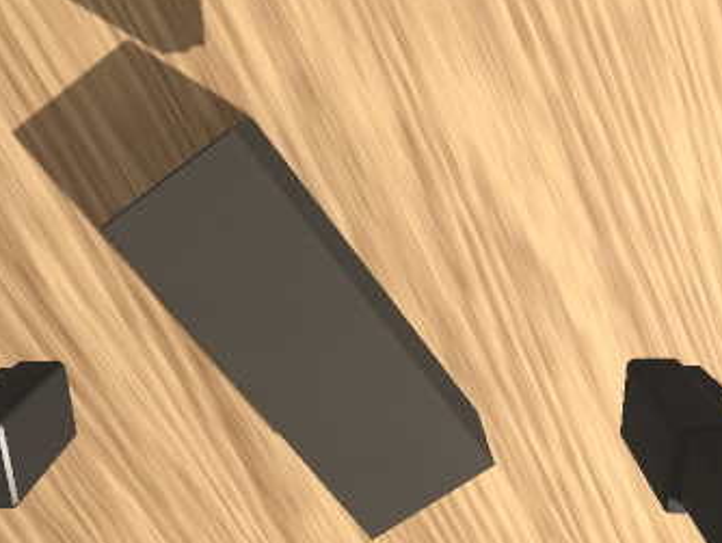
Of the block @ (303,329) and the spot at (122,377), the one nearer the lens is the block @ (303,329).
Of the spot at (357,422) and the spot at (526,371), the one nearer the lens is the spot at (357,422).
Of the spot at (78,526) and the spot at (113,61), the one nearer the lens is the spot at (113,61).
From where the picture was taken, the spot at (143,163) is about one hundred seventy-four millimetres away.
